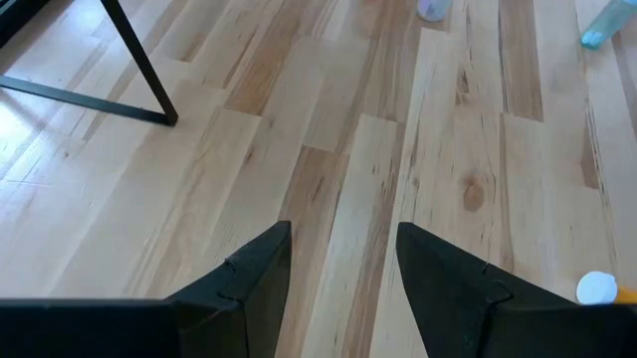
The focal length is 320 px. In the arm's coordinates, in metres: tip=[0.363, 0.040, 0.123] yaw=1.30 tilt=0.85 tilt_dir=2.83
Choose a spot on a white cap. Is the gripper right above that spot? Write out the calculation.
White cap: pixel (598, 283)
Going straight down, the gripper lands at: (326, 301)
Offset right in the picture ≈ 0.192 m
Offset up in the picture ≈ 0.011 m
Picture right, in the arm's axes = (cos(yaw), sin(yaw)) = (cos(1.30), sin(1.30)) = (0.267, 0.964)
Picture up, in the arm's axes = (-sin(yaw), cos(yaw)) = (-0.964, 0.267)
Move = offset right × picture right + offset up × picture up = 0.192 × (0.267, 0.964) + 0.011 × (-0.964, 0.267) = (0.041, 0.188) m
New position = tip + move = (0.363, 0.040) + (0.041, 0.188) = (0.404, 0.228) m
Distance to move = √(0.041² + 0.188²) = 0.192 m
Lined up (within 0.02 m)? 0.192 ≥ 0.02, so no
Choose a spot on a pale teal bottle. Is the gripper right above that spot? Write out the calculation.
Pale teal bottle: pixel (609, 19)
Going straight down, the gripper lands at: (326, 301)
Offset right in the picture ≈ 0.298 m
Offset up in the picture ≈ 0.278 m
Picture right, in the arm's axes = (cos(yaw), sin(yaw)) = (cos(1.30), sin(1.30)) = (0.267, 0.964)
Picture up, in the arm's axes = (-sin(yaw), cos(yaw)) = (-0.964, 0.267)
Move = offset right × picture right + offset up × picture up = 0.298 × (0.267, 0.964) + 0.278 × (-0.964, 0.267) = (-0.188, 0.361) m
New position = tip + move = (0.363, 0.040) + (-0.188, 0.361) = (0.175, 0.401) m
Distance to move = √((-0.188)² + 0.361²) = 0.407 m
Lined up (within 0.02 m)? 0.407 ≥ 0.02, so no
